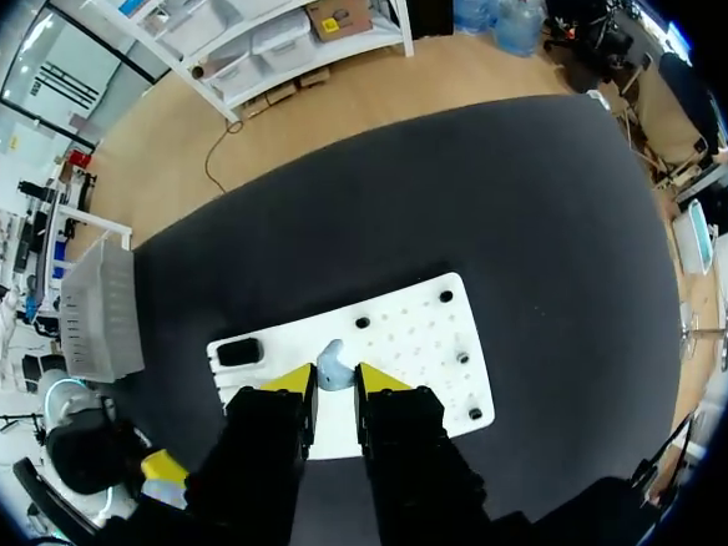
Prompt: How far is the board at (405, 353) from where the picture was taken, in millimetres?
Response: Roughly 235 millimetres.

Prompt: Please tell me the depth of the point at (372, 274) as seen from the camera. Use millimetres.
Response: I'd say 258 millimetres.

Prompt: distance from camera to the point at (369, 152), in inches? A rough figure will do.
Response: It's roughly 11 inches from the lens.

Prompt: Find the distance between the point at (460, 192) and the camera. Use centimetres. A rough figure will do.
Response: It's about 25 centimetres away.

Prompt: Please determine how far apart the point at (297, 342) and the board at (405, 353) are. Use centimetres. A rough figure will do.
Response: I'd say 11 centimetres.

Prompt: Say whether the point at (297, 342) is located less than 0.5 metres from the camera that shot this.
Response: Yes.

